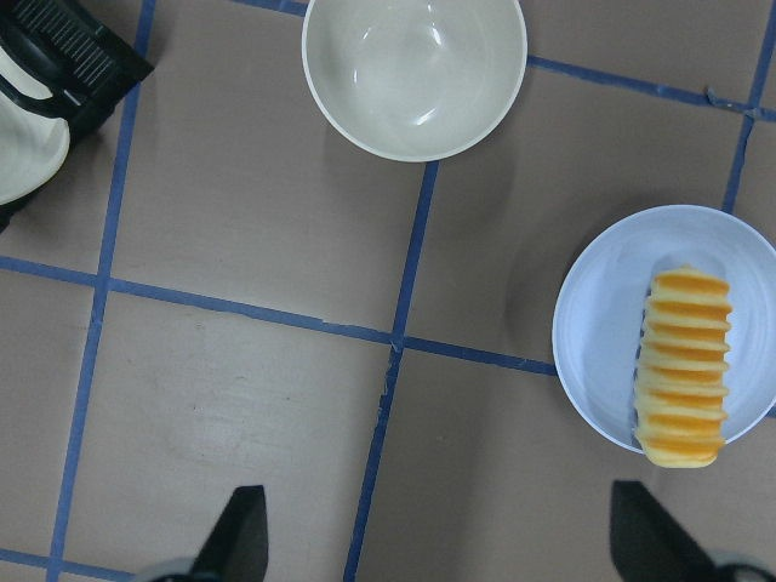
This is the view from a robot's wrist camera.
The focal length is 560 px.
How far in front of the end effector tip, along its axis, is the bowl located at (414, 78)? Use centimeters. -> 29.6
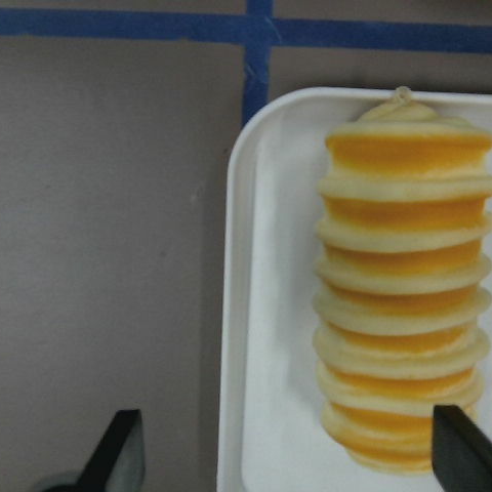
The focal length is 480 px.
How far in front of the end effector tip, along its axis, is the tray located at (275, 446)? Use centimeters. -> 7.1
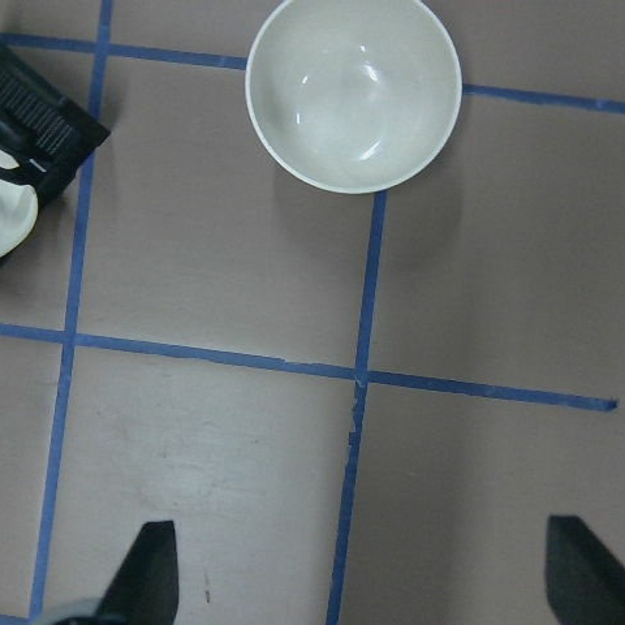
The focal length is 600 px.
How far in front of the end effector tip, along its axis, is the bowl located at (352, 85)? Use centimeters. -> 34.5
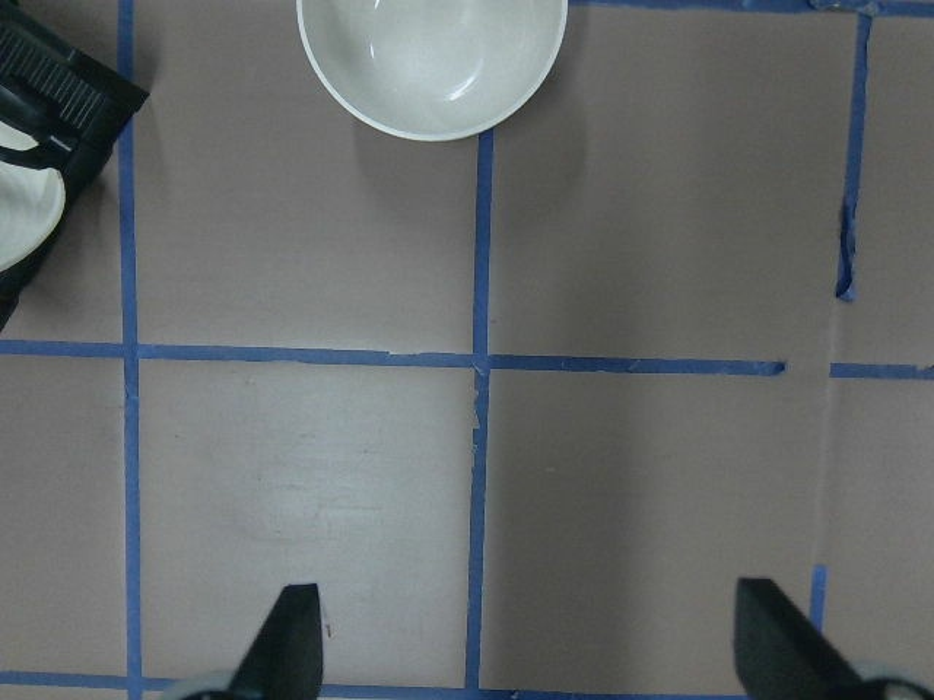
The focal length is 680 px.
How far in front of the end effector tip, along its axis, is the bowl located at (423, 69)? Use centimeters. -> 30.0
